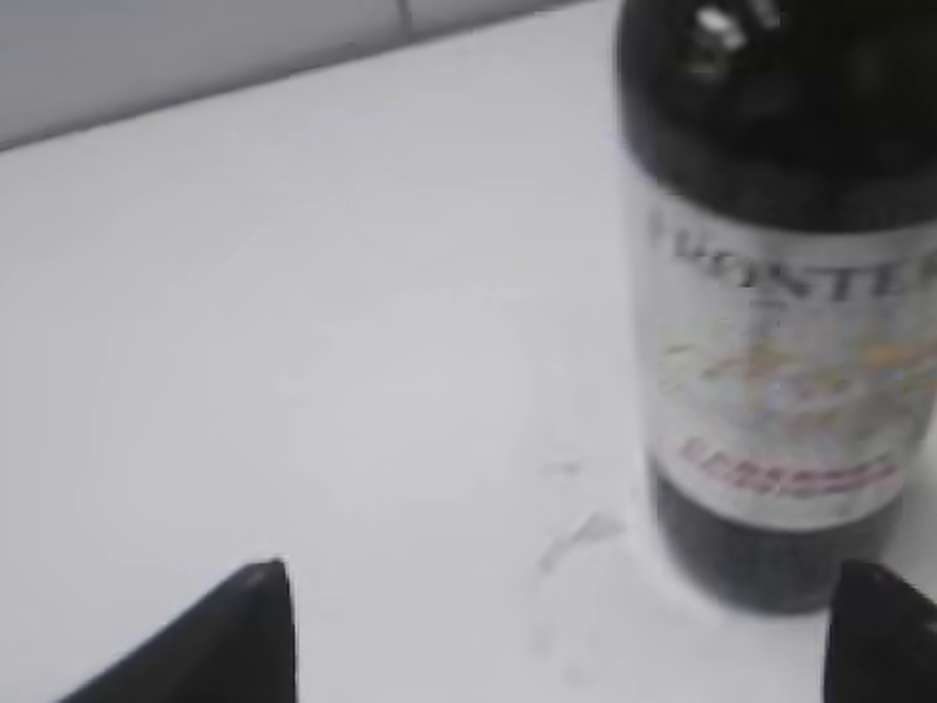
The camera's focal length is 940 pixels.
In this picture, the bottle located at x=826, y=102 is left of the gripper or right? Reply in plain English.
Horizontally, the bottle located at x=826, y=102 is offset from the gripper to the right.
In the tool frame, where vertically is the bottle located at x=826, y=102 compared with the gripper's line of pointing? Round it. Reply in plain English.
To bring the jaws onto the bottle located at x=826, y=102 vertically in the wrist view, the gripper should travel 0.06 m up.
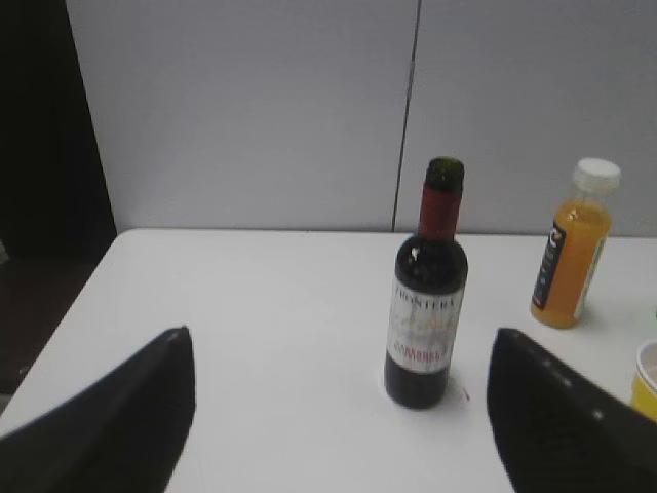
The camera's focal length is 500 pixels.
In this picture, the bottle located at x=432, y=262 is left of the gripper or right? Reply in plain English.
Horizontally, the bottle located at x=432, y=262 is offset from the gripper to the right.
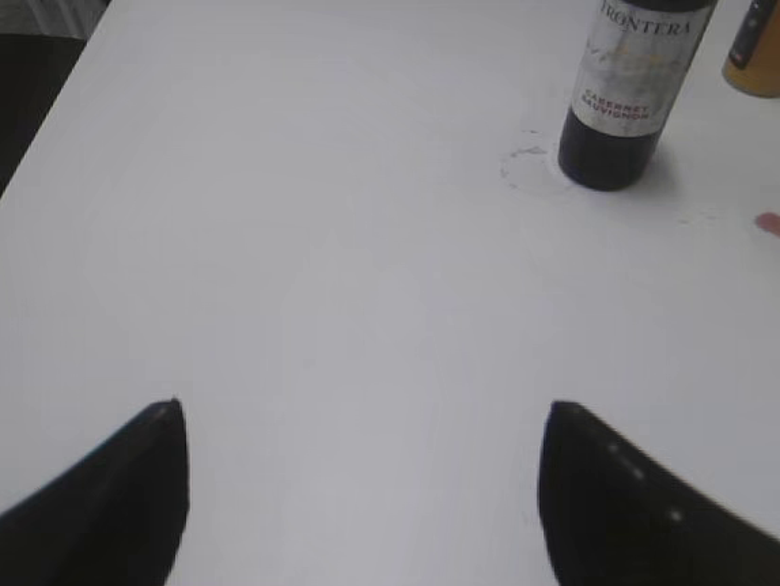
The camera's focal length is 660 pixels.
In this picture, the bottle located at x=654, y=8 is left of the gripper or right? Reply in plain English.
Horizontally, the bottle located at x=654, y=8 is offset from the gripper to the right.
